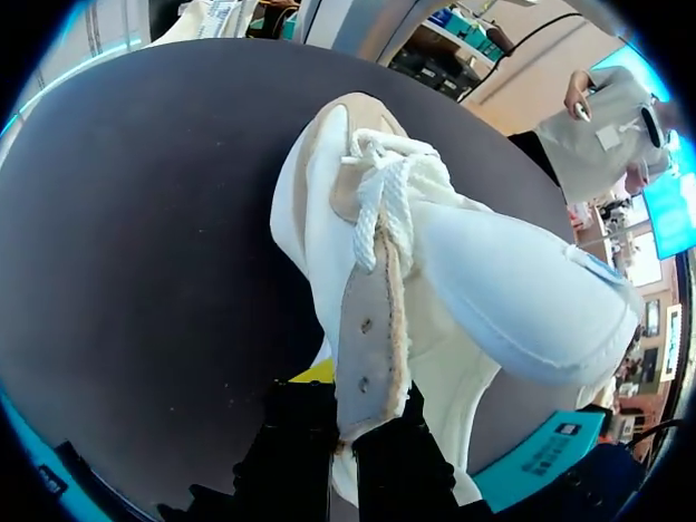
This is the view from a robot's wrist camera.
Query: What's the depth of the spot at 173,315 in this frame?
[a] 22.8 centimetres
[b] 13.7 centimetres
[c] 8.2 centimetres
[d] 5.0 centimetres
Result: [b] 13.7 centimetres
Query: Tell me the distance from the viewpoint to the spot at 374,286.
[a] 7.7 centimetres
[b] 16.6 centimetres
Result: [a] 7.7 centimetres
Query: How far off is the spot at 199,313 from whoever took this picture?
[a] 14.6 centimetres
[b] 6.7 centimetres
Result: [a] 14.6 centimetres
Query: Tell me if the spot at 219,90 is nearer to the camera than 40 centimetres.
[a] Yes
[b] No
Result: [a] Yes
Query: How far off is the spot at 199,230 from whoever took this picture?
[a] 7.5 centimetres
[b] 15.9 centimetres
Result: [b] 15.9 centimetres
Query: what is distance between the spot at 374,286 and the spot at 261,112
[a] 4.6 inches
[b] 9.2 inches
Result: [b] 9.2 inches
